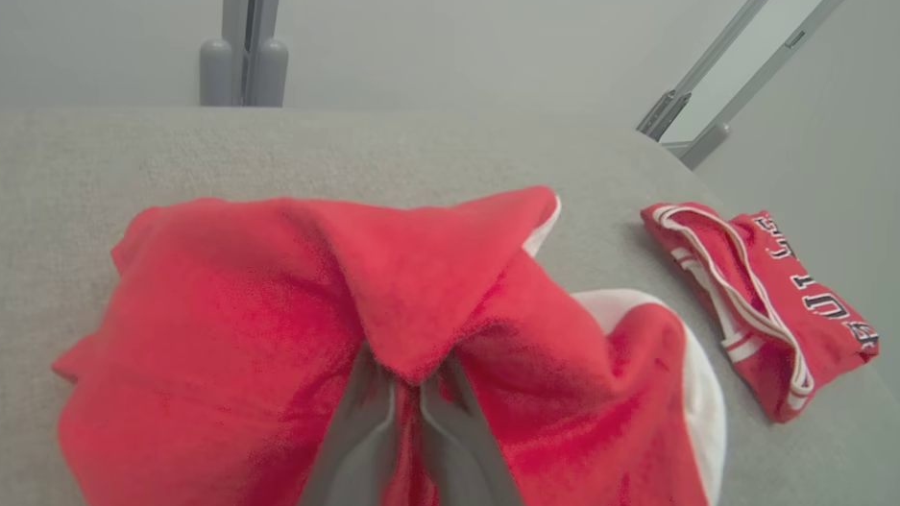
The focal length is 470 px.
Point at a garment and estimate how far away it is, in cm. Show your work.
Pixel: (772, 285)
Edge pixels: (704, 205), (828, 382)
Apparent span = sqrt((828 - 704)^2 + (382 - 205)^2) = 216 px
True span ≈ 15.0 cm
Depth = focal length * true span / apparent span = 470 * 15.0 / 216 = 32.6 cm
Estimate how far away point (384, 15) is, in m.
0.667
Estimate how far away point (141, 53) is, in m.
0.558
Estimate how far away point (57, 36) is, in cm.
49.8
